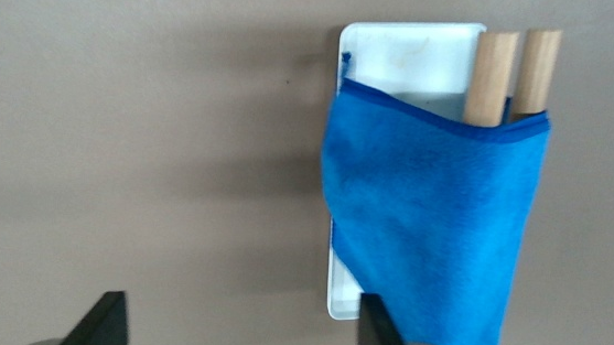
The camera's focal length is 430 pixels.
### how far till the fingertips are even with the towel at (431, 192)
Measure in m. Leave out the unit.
0.058

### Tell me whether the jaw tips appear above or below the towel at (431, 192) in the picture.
below

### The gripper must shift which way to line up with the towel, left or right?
right

